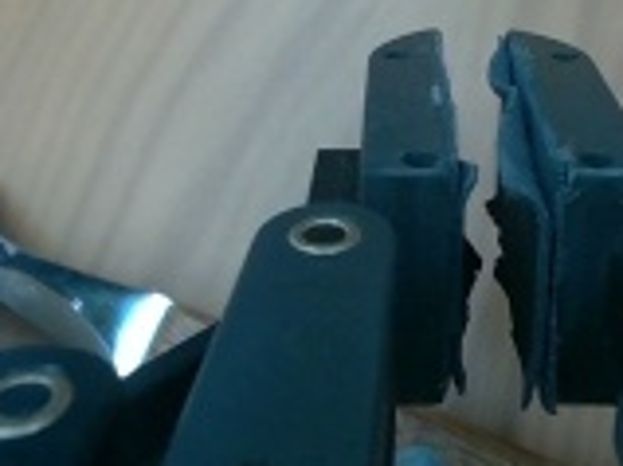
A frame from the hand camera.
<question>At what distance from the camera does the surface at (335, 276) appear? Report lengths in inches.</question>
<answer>2.9in</answer>
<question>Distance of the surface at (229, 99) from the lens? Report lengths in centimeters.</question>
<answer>14.2cm</answer>
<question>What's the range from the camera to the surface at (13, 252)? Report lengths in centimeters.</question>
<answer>14.6cm</answer>
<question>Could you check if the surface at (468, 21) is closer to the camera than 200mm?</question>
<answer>yes</answer>
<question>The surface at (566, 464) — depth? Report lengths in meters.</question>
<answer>0.103m</answer>
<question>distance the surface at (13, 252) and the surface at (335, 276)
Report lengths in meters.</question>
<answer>0.088m</answer>
